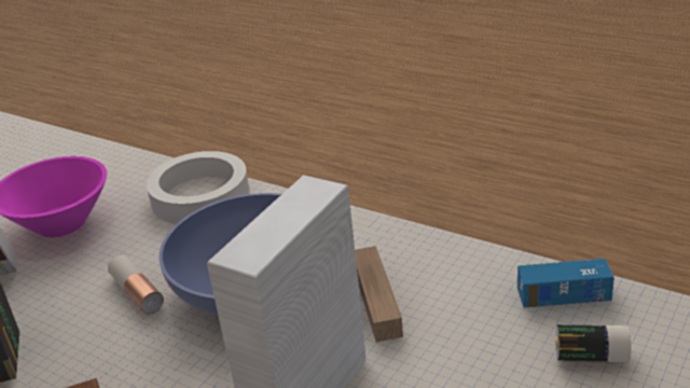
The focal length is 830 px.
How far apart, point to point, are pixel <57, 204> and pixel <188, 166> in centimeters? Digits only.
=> 13.6
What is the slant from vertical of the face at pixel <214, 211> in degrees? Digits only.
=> 8
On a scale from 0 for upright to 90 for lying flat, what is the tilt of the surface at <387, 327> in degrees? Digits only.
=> 0
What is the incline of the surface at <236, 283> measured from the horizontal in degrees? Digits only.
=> 90
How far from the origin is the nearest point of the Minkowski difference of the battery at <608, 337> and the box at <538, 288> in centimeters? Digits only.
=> 4.2
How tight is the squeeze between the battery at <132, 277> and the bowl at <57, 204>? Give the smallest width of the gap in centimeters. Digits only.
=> 7.2
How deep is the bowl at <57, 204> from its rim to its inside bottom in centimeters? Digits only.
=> 3.9
